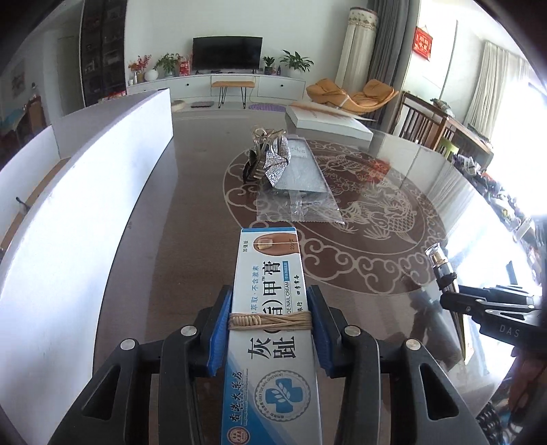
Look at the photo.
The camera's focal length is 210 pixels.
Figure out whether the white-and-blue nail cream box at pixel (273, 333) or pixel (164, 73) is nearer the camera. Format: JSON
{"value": "white-and-blue nail cream box at pixel (273, 333)"}

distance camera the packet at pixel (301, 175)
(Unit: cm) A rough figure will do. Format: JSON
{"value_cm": 27}

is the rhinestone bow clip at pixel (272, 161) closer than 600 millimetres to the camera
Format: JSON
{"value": true}

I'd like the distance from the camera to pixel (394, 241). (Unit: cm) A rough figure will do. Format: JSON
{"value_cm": 23}

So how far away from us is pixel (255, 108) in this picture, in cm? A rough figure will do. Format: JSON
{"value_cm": 213}

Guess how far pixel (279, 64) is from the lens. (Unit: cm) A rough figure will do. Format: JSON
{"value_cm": 210}

